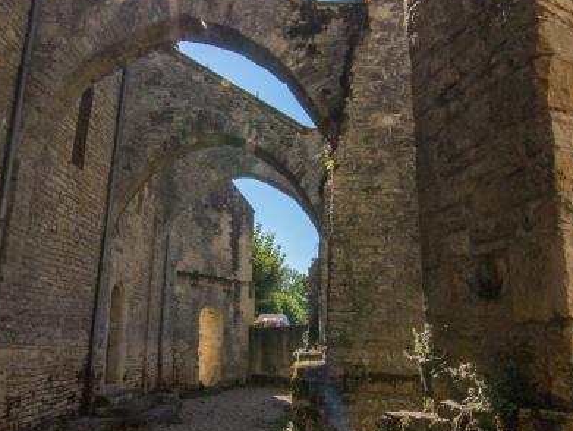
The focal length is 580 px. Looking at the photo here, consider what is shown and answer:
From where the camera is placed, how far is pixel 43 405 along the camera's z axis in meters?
8.24

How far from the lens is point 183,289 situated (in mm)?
17119

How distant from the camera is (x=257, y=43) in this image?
7.54m

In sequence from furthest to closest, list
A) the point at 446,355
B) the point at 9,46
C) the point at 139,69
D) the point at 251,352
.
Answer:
the point at 251,352 > the point at 139,69 > the point at 9,46 > the point at 446,355

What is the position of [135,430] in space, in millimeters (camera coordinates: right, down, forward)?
(-2472, 3500, 9522)

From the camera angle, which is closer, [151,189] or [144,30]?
[144,30]

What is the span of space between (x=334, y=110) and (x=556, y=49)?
16.7 feet

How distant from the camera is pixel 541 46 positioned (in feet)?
8.55

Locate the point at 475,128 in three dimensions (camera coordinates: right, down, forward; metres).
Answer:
(0.96, -0.45, 2.97)

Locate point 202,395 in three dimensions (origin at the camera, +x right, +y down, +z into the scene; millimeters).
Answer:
(-2301, 4911, 16014)

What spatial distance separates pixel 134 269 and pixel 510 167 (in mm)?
11791

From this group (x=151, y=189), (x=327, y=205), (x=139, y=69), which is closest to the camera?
(x=327, y=205)

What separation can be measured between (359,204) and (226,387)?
11.7 m

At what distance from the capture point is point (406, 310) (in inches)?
306

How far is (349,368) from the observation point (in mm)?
7546

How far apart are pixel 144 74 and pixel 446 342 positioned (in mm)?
10085

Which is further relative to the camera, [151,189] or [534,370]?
[151,189]

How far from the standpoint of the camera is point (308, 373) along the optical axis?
7.55m

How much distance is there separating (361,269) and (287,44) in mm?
3172

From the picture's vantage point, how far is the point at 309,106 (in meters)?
7.85

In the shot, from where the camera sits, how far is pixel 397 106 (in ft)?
26.6

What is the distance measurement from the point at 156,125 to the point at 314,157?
3256 millimetres

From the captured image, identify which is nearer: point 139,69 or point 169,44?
point 169,44
